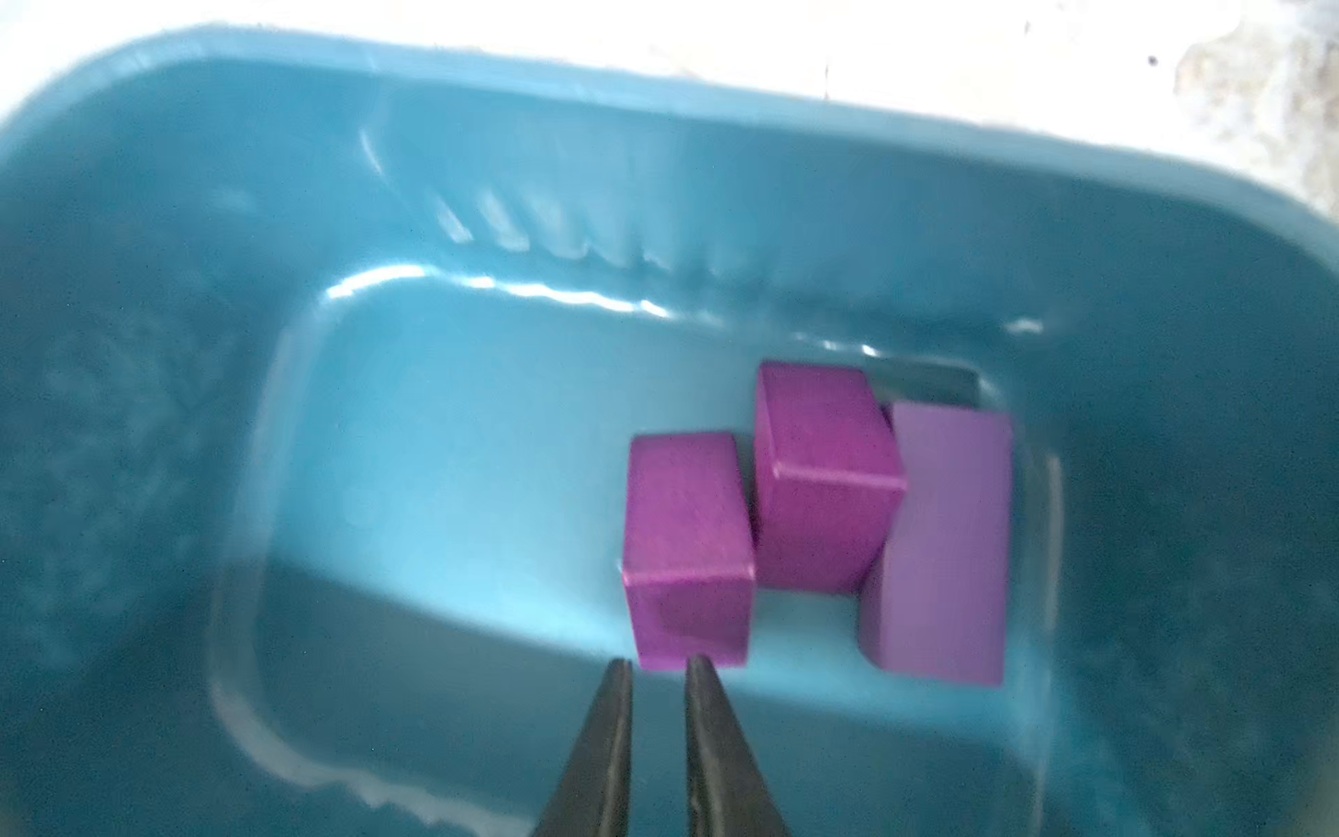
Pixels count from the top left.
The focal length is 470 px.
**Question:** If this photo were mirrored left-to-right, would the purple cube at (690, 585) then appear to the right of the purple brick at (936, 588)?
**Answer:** yes

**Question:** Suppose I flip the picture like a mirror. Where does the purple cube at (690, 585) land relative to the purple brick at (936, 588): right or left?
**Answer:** right

